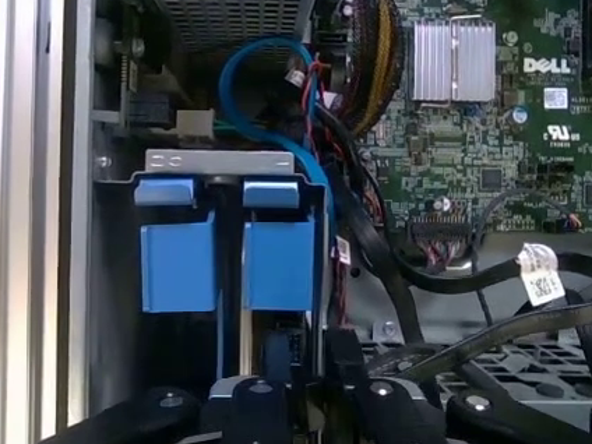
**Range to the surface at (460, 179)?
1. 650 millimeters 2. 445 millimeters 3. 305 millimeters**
3

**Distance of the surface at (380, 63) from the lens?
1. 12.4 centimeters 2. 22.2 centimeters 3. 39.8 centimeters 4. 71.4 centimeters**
2

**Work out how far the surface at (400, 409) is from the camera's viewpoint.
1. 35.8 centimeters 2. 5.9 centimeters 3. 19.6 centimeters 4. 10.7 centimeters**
4

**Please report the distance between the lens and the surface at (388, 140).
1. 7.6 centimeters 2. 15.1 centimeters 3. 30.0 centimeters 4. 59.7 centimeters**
3

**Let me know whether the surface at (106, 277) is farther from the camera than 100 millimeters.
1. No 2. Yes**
2

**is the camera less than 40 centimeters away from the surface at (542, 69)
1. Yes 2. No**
1

